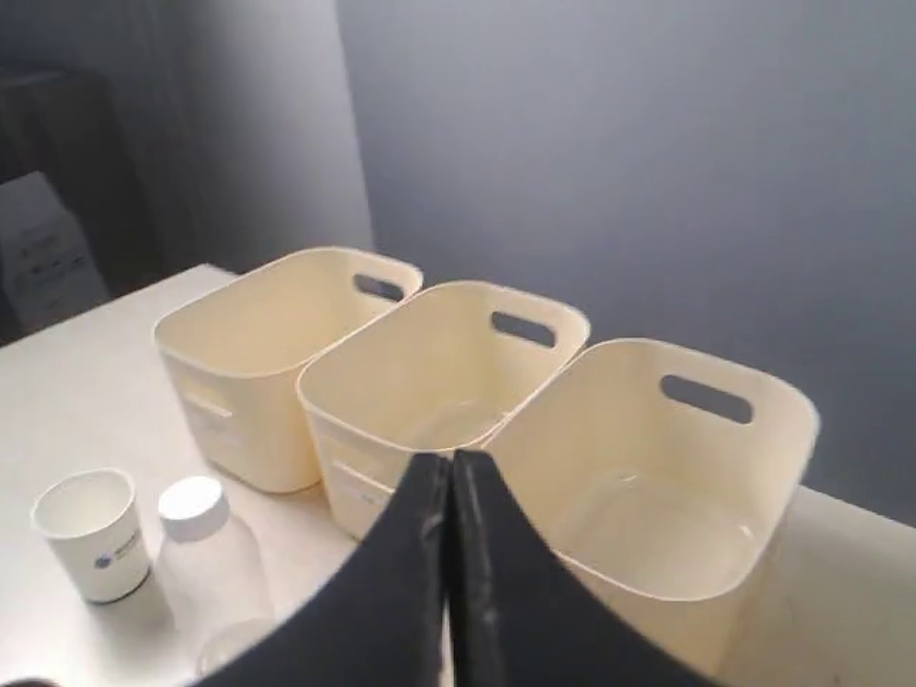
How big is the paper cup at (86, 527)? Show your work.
Physical span ≈ 10.0 cm
Endpoints: (76, 473), (102, 601)
Span in pixels = √((102 - 76)² + (601 - 473)²) = 131 px
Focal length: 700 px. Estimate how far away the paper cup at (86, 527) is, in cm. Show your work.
Depth = focal length · physical span / span in pixels = 700 · 10.0 / 131 = 53.4 cm
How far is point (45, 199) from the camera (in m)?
1.630
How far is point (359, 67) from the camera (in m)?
1.162
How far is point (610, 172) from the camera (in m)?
0.944
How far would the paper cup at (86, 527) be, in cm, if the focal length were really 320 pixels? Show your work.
Depth = focal length · physical span / span in pixels = 320 · 10.0 / 131 = 24.4 cm
